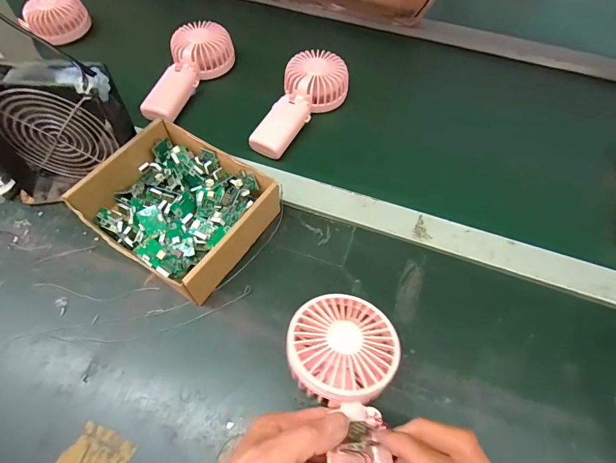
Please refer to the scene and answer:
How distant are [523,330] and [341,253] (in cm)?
19.0

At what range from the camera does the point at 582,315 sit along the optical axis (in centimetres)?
35.7

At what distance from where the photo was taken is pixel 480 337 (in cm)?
35.2

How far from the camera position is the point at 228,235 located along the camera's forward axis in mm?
338

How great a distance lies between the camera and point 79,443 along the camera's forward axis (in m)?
0.296

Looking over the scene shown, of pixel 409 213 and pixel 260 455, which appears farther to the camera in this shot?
pixel 409 213

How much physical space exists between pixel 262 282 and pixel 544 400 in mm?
275

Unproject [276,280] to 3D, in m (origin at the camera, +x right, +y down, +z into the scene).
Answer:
(-0.032, 0.050, 0.374)

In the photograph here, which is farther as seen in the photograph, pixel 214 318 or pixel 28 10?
pixel 28 10

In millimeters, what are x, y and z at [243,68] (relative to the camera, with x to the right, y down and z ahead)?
(-128, -320, 726)

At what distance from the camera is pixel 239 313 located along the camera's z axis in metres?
0.356

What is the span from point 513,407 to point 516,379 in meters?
0.026

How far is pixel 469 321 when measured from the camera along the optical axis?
1.182ft

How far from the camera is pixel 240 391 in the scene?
32.3cm

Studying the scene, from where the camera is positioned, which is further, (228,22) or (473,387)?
(228,22)

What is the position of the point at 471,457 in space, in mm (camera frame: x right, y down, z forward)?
(97, 135, 220)

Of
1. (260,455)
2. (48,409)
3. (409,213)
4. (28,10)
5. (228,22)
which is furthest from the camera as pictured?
(228,22)

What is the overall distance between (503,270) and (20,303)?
1.568 feet

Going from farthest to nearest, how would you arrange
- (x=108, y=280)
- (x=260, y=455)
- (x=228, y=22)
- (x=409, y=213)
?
(x=228, y=22) → (x=409, y=213) → (x=108, y=280) → (x=260, y=455)

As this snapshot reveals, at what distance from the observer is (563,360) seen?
339 millimetres

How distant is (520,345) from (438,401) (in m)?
0.101

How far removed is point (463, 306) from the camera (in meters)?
0.368

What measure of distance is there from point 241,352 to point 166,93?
347 mm
